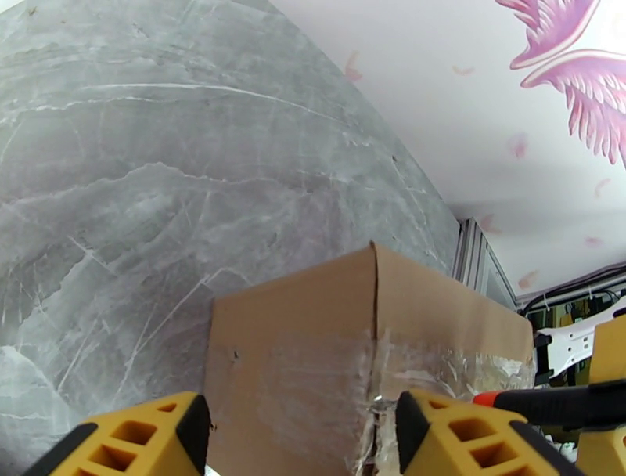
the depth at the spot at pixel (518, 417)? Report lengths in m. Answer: 0.061 meters
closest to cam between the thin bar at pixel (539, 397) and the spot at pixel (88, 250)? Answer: the thin bar at pixel (539, 397)
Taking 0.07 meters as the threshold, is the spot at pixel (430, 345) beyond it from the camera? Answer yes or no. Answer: yes
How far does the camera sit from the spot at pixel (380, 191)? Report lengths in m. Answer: 0.426 meters
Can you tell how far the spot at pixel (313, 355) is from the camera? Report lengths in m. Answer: 0.135 meters
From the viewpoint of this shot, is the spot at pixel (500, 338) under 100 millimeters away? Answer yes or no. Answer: no
